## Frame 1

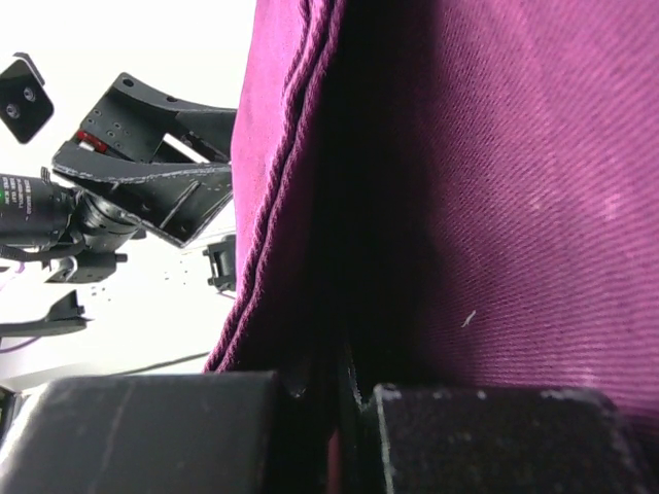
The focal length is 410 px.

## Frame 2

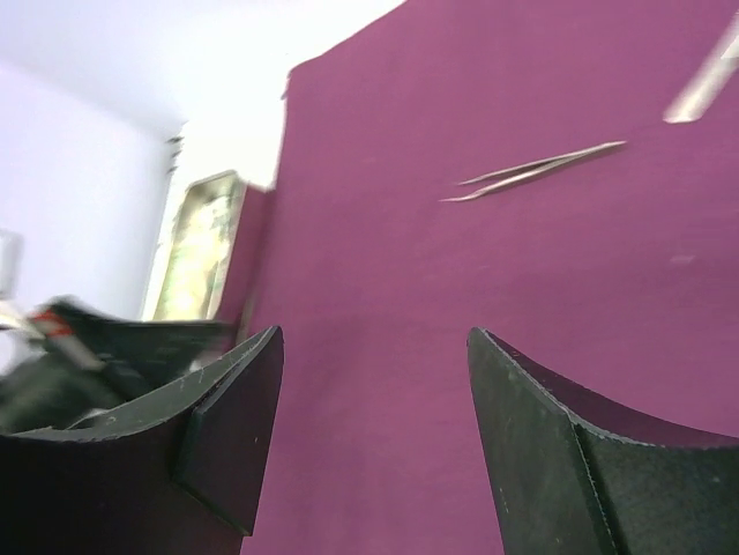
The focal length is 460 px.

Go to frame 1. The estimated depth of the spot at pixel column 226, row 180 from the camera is 266 millimetres.
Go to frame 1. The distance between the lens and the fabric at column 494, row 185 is 72 millimetres.
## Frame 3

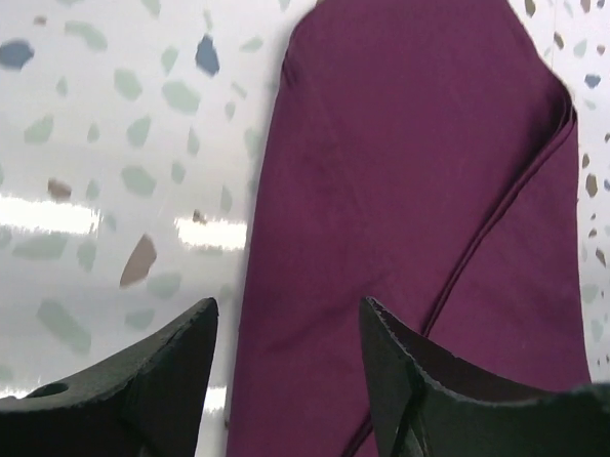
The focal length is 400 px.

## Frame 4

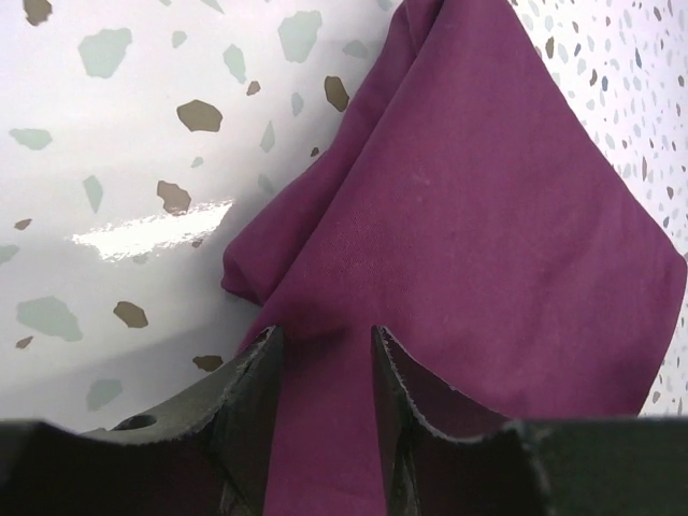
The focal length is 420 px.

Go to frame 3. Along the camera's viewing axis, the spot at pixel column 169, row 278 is 208 millimetres out.
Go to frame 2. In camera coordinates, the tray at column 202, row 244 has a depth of 528 millimetres.
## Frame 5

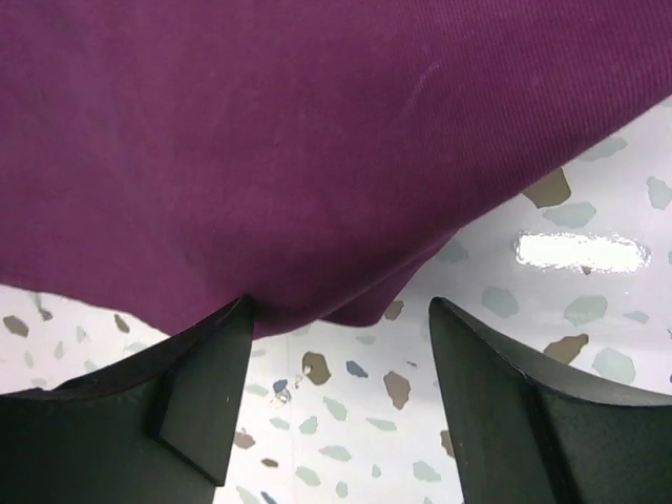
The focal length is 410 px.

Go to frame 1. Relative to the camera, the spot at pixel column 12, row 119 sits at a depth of 259 millimetres.
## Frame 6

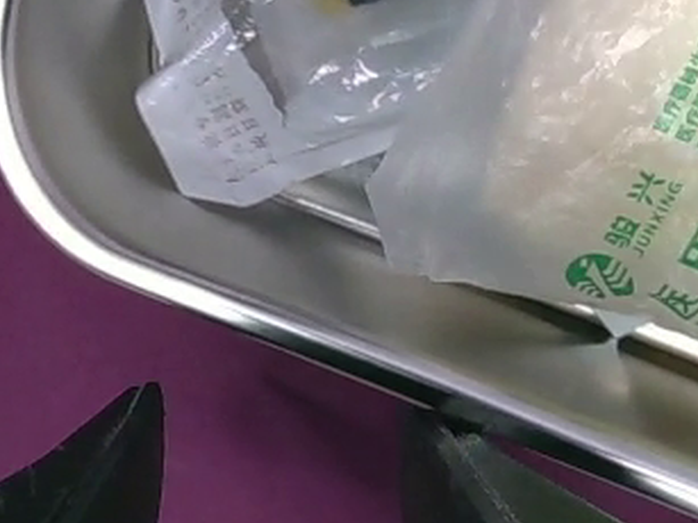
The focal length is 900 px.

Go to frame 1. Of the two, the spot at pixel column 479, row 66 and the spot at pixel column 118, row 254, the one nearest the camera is the spot at pixel column 479, row 66.
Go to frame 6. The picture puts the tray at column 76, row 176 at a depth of 137 millimetres.
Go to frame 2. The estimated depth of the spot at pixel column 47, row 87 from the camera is 684 millimetres.
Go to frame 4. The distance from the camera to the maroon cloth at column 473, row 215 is 189 millimetres.
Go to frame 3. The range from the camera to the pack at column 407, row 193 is 256 millimetres.
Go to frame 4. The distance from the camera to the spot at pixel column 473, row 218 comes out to 189 millimetres.
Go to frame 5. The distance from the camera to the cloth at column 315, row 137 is 106 millimetres.
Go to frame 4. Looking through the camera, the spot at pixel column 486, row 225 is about 196 millimetres away.
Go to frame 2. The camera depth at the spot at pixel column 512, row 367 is 105 millimetres.
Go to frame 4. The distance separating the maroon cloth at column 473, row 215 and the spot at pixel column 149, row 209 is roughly 139 millimetres.
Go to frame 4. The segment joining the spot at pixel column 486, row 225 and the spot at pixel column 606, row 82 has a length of 318 millimetres.
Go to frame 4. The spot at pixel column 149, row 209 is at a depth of 171 millimetres.
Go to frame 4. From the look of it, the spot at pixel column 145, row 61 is 170 millimetres from the camera.
